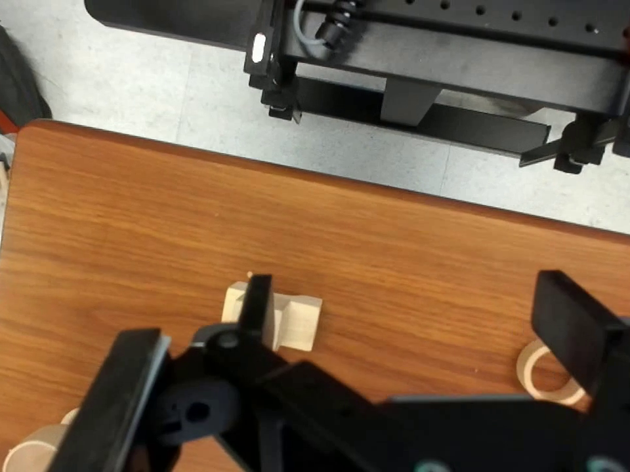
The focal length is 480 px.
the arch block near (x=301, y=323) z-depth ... 0.314 meters
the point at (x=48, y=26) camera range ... 1.114 meters
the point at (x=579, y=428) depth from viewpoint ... 0.077 meters
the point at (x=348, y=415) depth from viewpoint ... 0.083 meters
